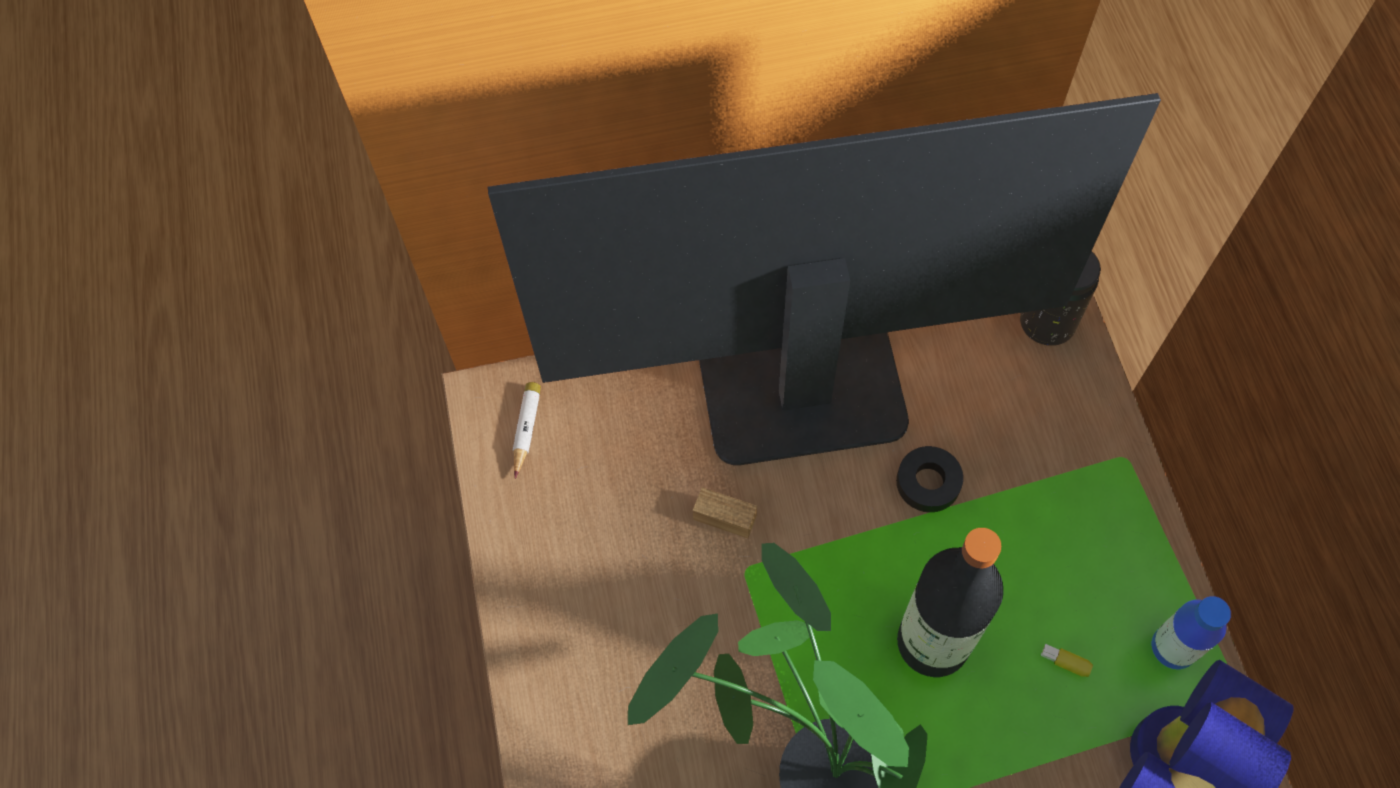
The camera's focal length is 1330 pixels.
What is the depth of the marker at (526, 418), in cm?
153.4
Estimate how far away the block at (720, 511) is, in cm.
141.9
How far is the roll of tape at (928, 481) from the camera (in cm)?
151.4
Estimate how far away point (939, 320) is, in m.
1.414
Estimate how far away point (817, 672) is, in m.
1.003
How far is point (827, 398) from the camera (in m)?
1.484
